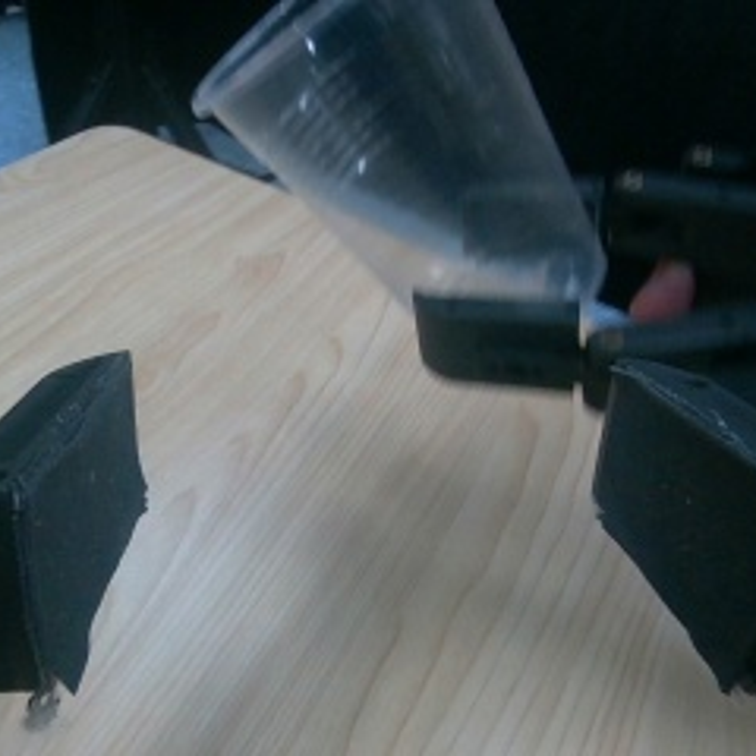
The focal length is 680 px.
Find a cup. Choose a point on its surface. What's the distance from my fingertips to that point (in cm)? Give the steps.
Where the fingertips would meet: at (368, 418), depth ≈ 11.2 cm
Cup: at (366, 89), depth ≈ 13.5 cm
Ahead = object depth - fingertip depth = 13.5 - 11.2 = 2.3 cm
Right of the fingertips ≈ 0.2 cm
Down from the fingertips ≈ -6.4 cm
Straight-line distance = √(ahead² + right² + down²) = √(2.3² + 0.2² + (-6.4)²) = 6.8 cm
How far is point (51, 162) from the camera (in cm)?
43.9
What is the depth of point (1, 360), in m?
0.312
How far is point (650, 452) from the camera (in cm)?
8.9
